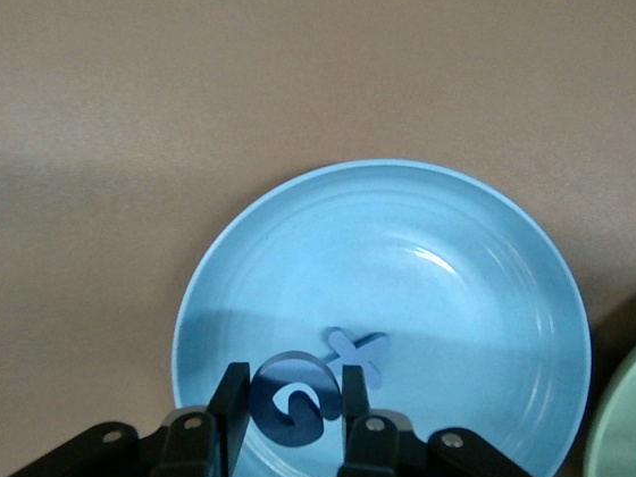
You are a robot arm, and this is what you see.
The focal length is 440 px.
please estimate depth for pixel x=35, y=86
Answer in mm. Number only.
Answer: 221
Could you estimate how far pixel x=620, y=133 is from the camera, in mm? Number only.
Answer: 221
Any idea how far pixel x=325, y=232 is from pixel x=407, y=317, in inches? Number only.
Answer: 2.4
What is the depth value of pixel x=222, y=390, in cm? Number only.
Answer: 14.0
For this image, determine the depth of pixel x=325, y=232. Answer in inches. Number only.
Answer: 8.6
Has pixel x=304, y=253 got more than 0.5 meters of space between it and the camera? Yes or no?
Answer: no
